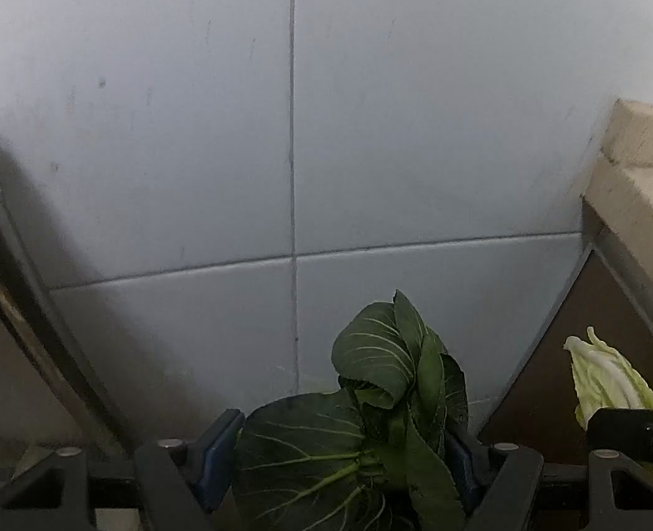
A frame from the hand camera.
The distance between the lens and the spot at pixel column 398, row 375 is 13 cm.
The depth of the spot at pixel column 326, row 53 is 20 cm.
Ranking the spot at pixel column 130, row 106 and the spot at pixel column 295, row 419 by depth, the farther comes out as the spot at pixel column 130, row 106.
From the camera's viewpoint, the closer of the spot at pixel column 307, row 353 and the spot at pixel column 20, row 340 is the spot at pixel column 20, row 340.
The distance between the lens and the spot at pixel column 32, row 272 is 23 cm.
